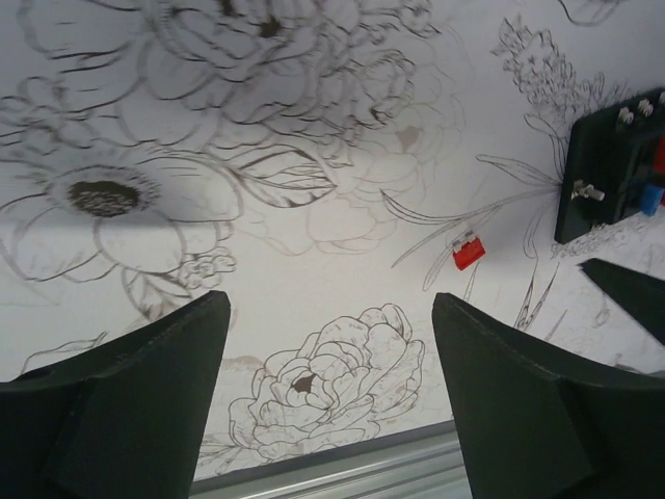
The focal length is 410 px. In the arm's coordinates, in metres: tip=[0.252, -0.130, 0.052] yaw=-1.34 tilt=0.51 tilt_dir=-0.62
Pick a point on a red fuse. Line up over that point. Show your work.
Red fuse: pixel (468, 248)
Going straight down, the gripper lands at: (278, 239)
Error right in the picture ≈ 0.114 m
Error up in the picture ≈ -0.032 m
Picture right, in the arm's axes = (cos(yaw), sin(yaw)) = (cos(-1.34), sin(-1.34)) = (0.229, -0.973)
Picture up, in the arm's axes = (-sin(yaw), cos(yaw)) = (0.973, 0.229)
Move = error right × picture right + error up × picture up = 0.114 × (0.229, -0.973) + (-0.032) × (0.973, 0.229) = (-0.005, -0.118) m
Goal = tip + move = (0.252, -0.130) + (-0.005, -0.118) = (0.247, -0.248) m
Length of the move = √((-0.005)² + (-0.118)²) = 0.118 m
Lined up before the move (within 0.02 m)? 0.118 ≥ 0.02, so no
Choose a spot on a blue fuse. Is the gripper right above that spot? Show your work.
Blue fuse: pixel (649, 191)
Going straight down, the gripper lands at: (278, 239)
Error right in the picture ≈ 0.225 m
Error up in the picture ≈ -0.005 m (as if seen from straight overhead; perspective puts the point's pixel above the landing spot)
Picture right, in the arm's axes = (cos(yaw), sin(yaw)) = (cos(-1.34), sin(-1.34)) = (0.229, -0.973)
Picture up, in the arm's axes = (-sin(yaw), cos(yaw)) = (0.973, 0.229)
Move = error right × picture right + error up × picture up = 0.225 × (0.229, -0.973) + (-0.005) × (0.973, 0.229) = (0.047, -0.220) m
Goal = tip + move = (0.252, -0.130) + (0.047, -0.220) = (0.299, -0.350) m
Length of the move = √(0.047² + (-0.220)²) = 0.225 m
Lined up (within 0.02 m)? 0.225 ≥ 0.02, so no
